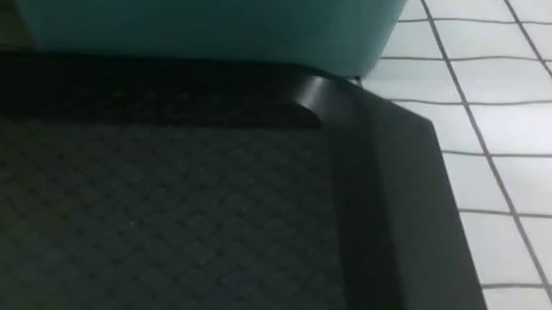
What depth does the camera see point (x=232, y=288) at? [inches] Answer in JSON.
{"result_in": 12.5}
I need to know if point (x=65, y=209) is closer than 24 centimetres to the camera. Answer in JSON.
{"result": false}
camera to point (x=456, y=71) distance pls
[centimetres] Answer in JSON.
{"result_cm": 45.6}
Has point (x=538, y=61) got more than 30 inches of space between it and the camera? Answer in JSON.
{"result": false}
